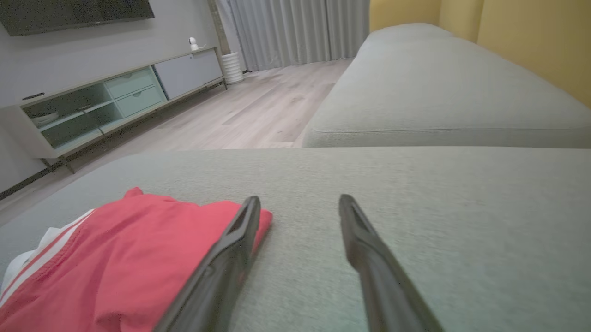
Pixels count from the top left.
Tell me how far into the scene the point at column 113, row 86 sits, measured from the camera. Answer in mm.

1672 mm.

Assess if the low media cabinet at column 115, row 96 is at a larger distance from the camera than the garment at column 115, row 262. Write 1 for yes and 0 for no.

1

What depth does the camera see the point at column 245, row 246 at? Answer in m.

0.09 m.

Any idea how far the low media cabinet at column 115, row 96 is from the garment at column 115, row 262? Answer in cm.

210 cm.

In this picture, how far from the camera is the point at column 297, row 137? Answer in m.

1.30 m.

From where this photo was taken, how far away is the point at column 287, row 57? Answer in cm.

339 cm.

